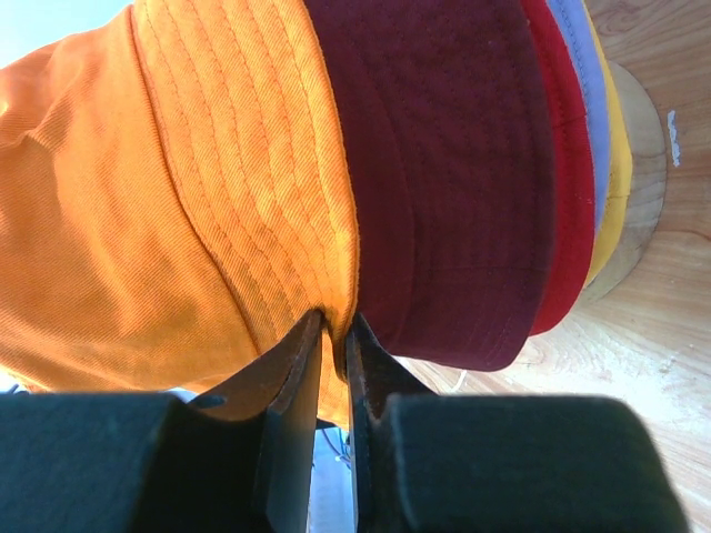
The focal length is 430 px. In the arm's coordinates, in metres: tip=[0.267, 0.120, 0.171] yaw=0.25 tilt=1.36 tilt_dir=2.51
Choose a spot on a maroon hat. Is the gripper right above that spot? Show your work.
Maroon hat: at (438, 83)
Spot straight below the gripper: (477, 313)
Offset right in the picture: about 0.015 m (measured parallel to the ground, though from here the point appears left of the landing spot)
Offset up in the picture: about 0.080 m
Picture right, in the arm's axes = (cos(yaw), sin(yaw)) = (cos(0.25), sin(0.25)) = (0.969, 0.247)
Picture up, in the arm's axes = (-sin(yaw), cos(yaw)) = (-0.247, 0.969)
Move = offset right * picture right + offset up * picture up = 0.015 * (0.969, 0.247) + 0.080 * (-0.247, 0.969) = (-0.005, 0.081) m
Target = tip + move = (0.267, 0.120) + (-0.005, 0.081) = (0.262, 0.201) m
Length of the move = sqrt((-0.005)^2 + 0.081^2) = 0.081 m
Lined up (within 0.02 m)? 0.081 >= 0.02, so no
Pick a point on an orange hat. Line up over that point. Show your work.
Orange hat: at (179, 208)
Spot straight below the gripper: (477, 313)
Offset right in the picture: about -0.007 m
Offset up in the picture: about 0.038 m
Picture right, in the arm's axes = (cos(yaw), sin(yaw)) = (cos(0.25), sin(0.25)) = (0.969, 0.247)
Picture up, in the arm's axes = (-sin(yaw), cos(yaw)) = (-0.247, 0.969)
Move = offset right * picture right + offset up * picture up = -0.007 * (0.969, 0.247) + 0.038 * (-0.247, 0.969) = (-0.016, 0.035) m
Target = tip + move = (0.267, 0.120) + (-0.016, 0.035) = (0.251, 0.155) m
Length of the move = sqrt((-0.016)^2 + 0.035^2) = 0.038 m
Lined up before the move (within 0.02 m)? 0.038 >= 0.02, so no
